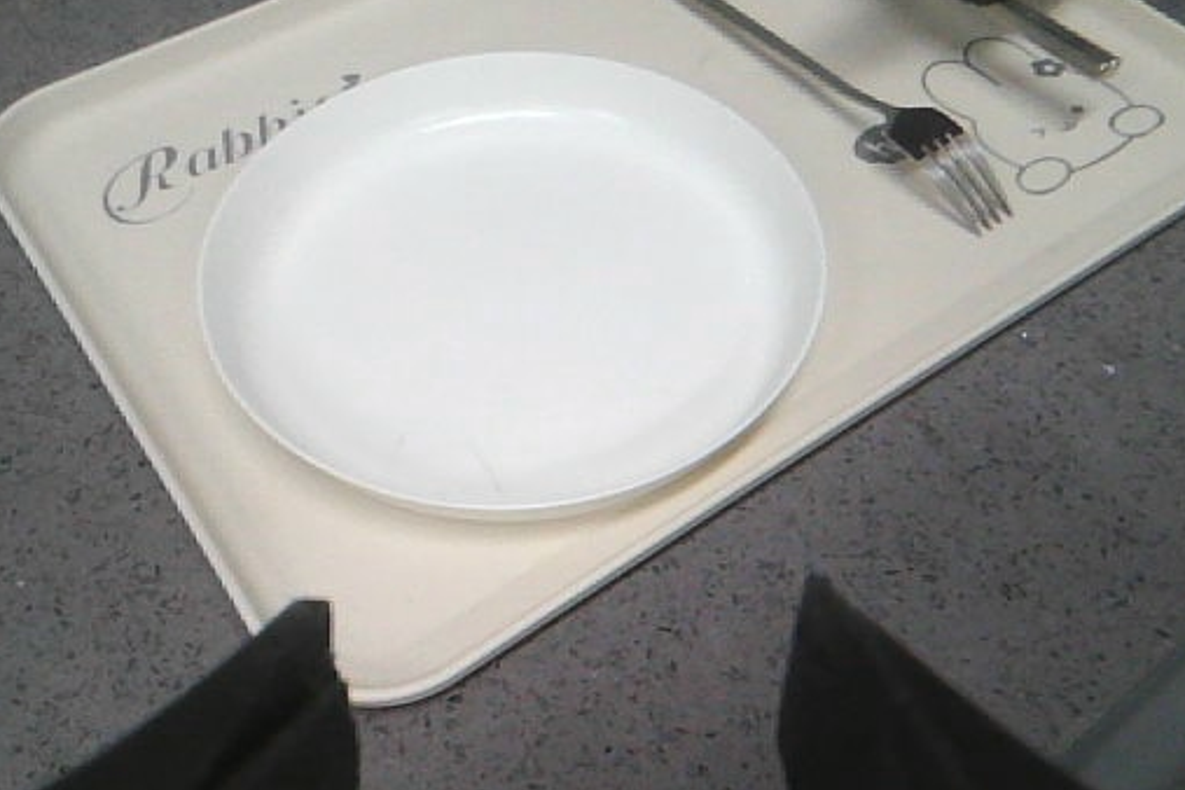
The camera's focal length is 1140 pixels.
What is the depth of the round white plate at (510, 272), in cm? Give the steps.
Physical span ≈ 18.1 cm
Opposite edges: (199, 283), (823, 283)
Apparent span = 823 - 199 = 624 px
Depth = focal length × physical span / apparent span = 1140 × 18.1 / 624 = 33.1 cm
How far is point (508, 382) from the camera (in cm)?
33.2
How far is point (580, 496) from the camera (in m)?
0.307
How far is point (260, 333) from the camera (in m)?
0.339
